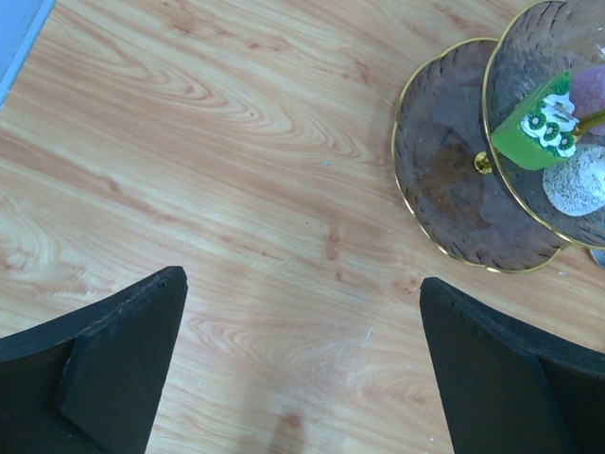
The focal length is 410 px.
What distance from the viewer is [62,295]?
35.2cm

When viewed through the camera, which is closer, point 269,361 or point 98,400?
point 98,400

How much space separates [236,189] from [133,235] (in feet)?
0.334

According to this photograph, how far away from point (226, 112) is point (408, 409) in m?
0.342

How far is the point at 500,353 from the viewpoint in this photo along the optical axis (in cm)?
8.7

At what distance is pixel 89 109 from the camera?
1.212 feet

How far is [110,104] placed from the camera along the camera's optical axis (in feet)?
1.224

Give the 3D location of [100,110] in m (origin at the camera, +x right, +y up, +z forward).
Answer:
(-0.184, 0.106, 0.371)

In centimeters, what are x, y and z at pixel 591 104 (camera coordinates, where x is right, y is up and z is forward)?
(22.1, 9.4, 30.8)

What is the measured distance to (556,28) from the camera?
311mm

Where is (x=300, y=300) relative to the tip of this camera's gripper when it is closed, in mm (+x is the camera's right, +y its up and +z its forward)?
(-2, -50, 241)

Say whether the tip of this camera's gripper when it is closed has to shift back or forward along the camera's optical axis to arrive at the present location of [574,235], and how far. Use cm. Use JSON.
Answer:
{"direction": "forward", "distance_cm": 14.4}

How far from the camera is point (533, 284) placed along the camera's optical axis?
1.443 feet

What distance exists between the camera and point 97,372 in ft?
0.287

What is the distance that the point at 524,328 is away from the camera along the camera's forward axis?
9.4 cm

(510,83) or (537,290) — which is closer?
(510,83)

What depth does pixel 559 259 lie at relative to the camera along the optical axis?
0.448 metres

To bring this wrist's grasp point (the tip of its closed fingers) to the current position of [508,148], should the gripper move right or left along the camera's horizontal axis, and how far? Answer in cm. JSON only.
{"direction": "right", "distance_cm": 15.4}

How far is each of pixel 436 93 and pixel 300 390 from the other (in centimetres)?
31.9

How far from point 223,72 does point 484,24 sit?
298 millimetres

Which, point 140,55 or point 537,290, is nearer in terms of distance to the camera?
point 140,55

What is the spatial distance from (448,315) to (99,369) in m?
0.092

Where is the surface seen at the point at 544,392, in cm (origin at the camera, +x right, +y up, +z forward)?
(4.3, -2.9, 7.1)

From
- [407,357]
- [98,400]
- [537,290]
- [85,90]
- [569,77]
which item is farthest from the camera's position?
[537,290]

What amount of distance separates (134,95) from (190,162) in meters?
0.080

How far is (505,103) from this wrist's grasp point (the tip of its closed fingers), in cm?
24.2

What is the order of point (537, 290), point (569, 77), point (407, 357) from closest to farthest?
point (569, 77)
point (407, 357)
point (537, 290)
